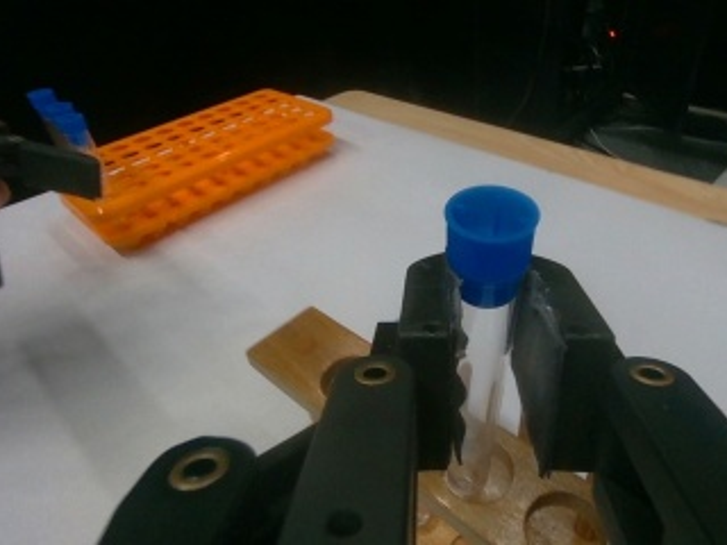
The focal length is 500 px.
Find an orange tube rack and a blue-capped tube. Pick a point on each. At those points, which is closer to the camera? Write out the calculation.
Orange tube rack: at (194, 164), depth: about 42.8 cm
Blue-capped tube: at (491, 212), depth: about 7.9 cm
Depths: 7.9 < 42.8
Answer: blue-capped tube
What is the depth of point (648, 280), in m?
0.346
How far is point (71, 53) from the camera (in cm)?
91.2
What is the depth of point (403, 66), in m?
1.701
